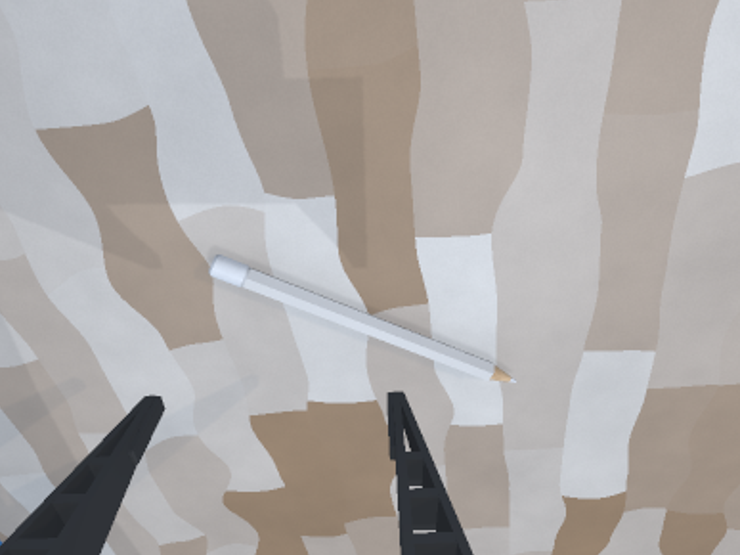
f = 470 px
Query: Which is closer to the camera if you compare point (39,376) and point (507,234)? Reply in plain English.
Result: Point (507,234) is nearer.
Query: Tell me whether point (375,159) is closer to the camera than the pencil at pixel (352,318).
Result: Yes
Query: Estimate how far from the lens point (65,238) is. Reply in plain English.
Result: About 17.5 centimeters from the camera.
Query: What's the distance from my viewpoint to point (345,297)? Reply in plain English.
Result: Approximately 18.8 centimeters.
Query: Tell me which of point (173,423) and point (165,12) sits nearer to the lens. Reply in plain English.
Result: Point (165,12).
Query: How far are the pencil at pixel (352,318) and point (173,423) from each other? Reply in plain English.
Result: Just about 11.4 centimeters.
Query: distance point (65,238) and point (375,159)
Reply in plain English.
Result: 12.0 centimeters
